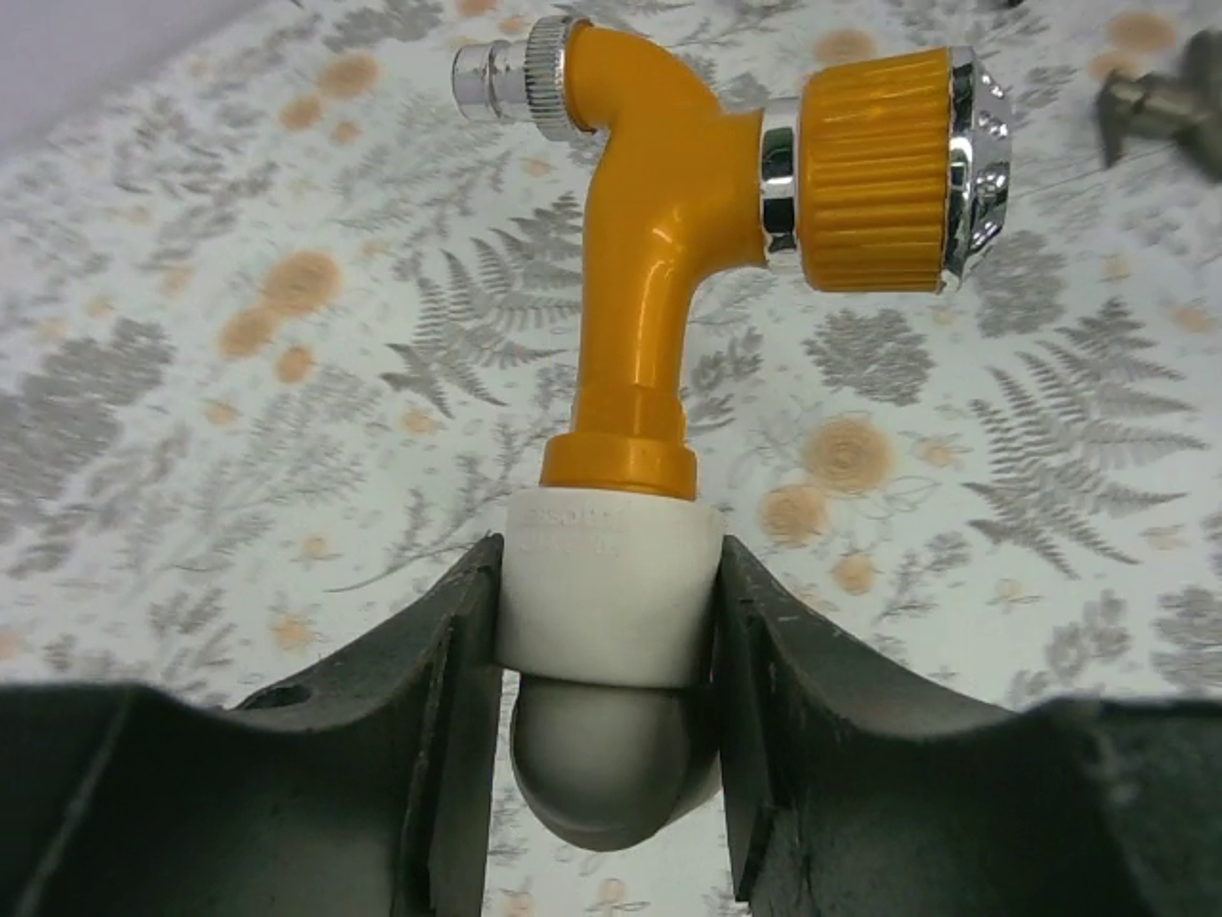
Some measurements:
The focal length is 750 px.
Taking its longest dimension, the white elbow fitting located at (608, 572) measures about 5.6 centimeters.
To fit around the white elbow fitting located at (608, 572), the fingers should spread 3.1 centimeters.
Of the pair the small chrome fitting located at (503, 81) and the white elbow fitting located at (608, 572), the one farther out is the small chrome fitting.
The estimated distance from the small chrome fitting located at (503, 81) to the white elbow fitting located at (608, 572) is 10.2 centimeters.
